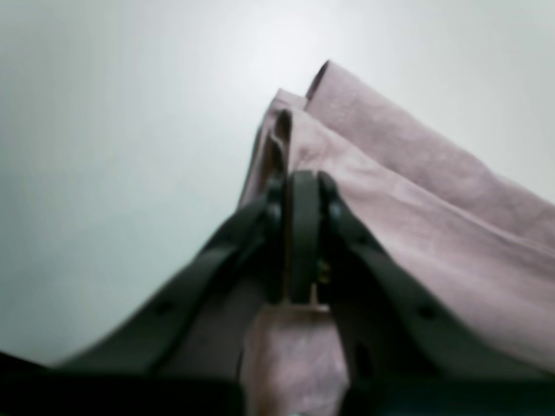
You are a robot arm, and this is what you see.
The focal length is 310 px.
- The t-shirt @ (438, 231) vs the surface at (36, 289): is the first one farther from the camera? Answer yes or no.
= Yes
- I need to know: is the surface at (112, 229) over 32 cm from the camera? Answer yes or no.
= No
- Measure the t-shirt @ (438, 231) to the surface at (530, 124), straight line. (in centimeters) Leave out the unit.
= 9.4
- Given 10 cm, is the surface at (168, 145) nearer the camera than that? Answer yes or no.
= No
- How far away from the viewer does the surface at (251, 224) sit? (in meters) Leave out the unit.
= 0.094
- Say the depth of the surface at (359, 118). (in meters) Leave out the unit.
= 0.163
